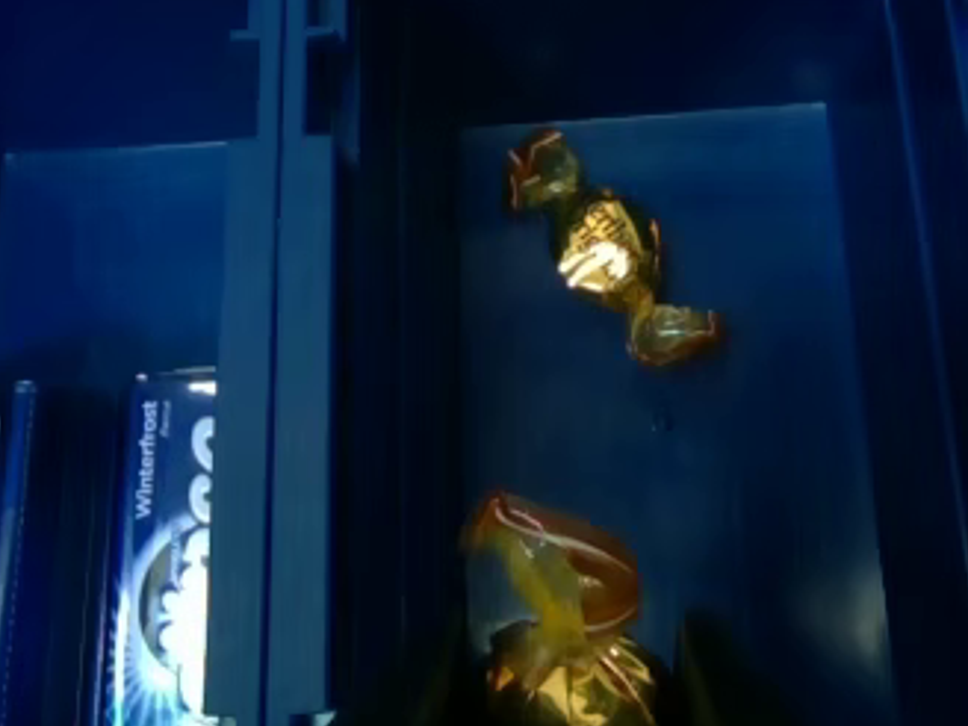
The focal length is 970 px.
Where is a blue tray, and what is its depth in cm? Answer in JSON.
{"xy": [90, 110], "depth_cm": 19.4}
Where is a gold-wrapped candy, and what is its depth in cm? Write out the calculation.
Location: (606, 240)
Edge pixels: (531, 140), (684, 357)
Size in the image = √((684 - 531)² + (357 - 140)²) = 266 px
True size ≈ 5.6 cm
Depth = focal length × true size / size in the image = 970 × 5.6 / 266 = 20.4 cm
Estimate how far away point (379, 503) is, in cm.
13.3
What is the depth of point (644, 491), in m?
0.189
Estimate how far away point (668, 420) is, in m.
0.192
